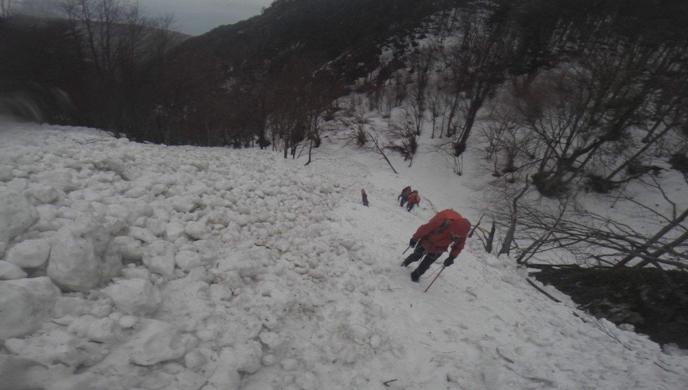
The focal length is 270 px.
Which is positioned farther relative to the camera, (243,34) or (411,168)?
(243,34)

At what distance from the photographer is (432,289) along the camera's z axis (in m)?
4.84

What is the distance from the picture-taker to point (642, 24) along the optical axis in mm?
19359

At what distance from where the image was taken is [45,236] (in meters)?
2.67

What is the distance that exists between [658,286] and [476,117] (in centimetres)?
2258

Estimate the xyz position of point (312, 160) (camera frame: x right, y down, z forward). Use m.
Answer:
(-2.49, -2.74, 21.70)

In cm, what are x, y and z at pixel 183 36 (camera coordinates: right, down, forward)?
(-1456, -1434, 2473)

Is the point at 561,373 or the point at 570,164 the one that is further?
the point at 570,164

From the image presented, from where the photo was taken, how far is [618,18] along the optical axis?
78.4ft

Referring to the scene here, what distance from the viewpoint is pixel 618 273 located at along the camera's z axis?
5543 millimetres

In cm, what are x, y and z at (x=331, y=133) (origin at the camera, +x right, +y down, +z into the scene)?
(-130, -671, 2956)

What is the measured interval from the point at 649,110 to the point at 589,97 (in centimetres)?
415

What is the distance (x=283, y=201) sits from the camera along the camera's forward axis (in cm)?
602

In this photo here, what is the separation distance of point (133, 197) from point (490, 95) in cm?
2718

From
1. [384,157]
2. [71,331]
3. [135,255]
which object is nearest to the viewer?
[71,331]

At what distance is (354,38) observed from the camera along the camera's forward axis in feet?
139

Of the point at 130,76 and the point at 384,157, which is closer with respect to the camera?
the point at 130,76

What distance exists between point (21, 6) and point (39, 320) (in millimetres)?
18766

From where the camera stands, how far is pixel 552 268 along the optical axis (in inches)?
288

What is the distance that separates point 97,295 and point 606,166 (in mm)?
23902

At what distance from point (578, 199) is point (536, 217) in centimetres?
1333

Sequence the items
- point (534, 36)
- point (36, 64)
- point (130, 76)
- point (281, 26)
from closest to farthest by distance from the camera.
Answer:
point (36, 64) → point (130, 76) → point (534, 36) → point (281, 26)

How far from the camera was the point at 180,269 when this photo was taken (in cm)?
314
